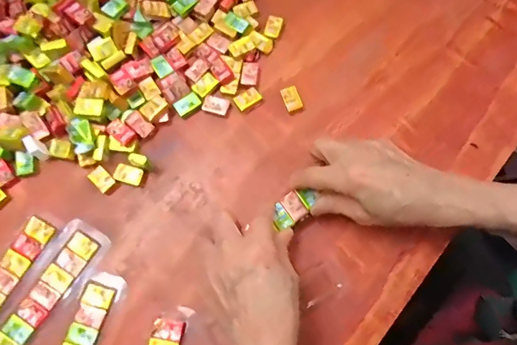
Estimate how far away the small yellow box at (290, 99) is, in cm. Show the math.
Endpoints: (287, 87), (296, 111)
Physical size ≈ 2.7 cm
Size in the image = √((296 − 287)² + (111 − 87)²) = 26 px
Focal length ≈ 390 px
Depth = focal length × physical size / size in the image = 390 × 2.7 / 26 = 40.5 cm
